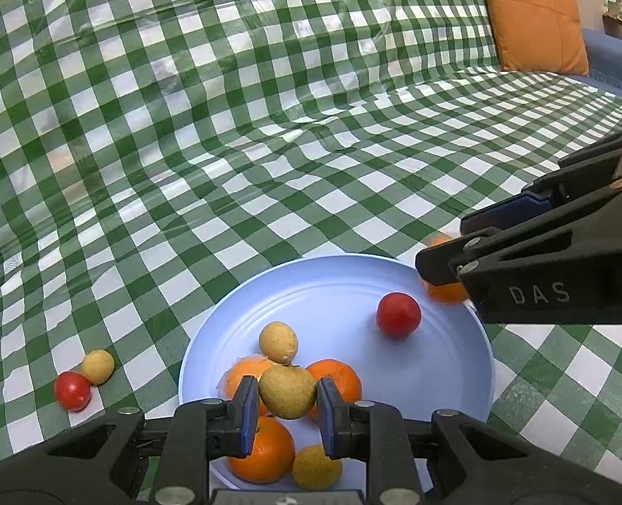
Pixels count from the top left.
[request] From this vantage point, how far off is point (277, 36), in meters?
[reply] 0.565 m
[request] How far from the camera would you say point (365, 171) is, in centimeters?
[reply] 46.2 cm
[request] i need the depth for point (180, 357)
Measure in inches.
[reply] 11.0 in
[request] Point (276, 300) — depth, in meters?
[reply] 0.301 m
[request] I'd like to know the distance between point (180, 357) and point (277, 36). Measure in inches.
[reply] 21.0 in
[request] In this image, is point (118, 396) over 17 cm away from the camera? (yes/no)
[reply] yes
